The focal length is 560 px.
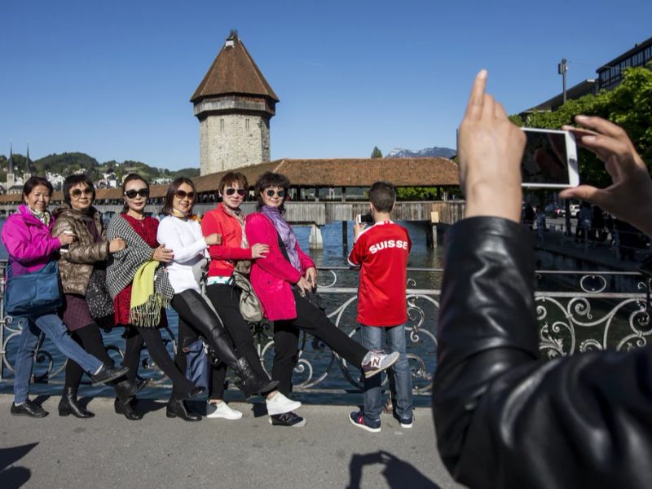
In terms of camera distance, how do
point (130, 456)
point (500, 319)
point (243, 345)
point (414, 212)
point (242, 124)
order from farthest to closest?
point (242, 124) > point (414, 212) > point (243, 345) > point (130, 456) > point (500, 319)

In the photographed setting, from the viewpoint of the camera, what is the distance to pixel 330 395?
8980 millimetres

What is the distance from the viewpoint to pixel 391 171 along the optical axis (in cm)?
3622

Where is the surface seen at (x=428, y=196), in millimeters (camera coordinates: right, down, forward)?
(13435, -6270, 73854)

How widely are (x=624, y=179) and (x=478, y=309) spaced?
0.48m

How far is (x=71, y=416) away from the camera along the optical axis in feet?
13.6

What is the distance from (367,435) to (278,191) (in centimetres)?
190

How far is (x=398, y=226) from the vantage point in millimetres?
4196

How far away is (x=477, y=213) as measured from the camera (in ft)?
2.85

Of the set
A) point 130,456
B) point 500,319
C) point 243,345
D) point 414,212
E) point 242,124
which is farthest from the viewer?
point 242,124

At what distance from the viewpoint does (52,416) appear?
4146 millimetres

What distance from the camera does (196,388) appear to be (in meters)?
4.02

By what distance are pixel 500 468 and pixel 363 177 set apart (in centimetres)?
3525

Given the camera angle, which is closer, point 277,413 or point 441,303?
point 441,303

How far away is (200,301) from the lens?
4.09 meters

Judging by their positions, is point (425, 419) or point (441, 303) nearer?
point (441, 303)

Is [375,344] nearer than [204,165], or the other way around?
[375,344]

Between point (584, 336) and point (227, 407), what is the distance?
1217 centimetres

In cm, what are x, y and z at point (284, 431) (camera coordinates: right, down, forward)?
(-29, 128, 383)

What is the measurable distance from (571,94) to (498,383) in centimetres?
7606

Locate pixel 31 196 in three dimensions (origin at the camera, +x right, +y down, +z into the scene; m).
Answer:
(-2.32, -0.38, 4.36)

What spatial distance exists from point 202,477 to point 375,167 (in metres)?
34.4

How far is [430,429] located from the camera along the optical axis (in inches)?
155
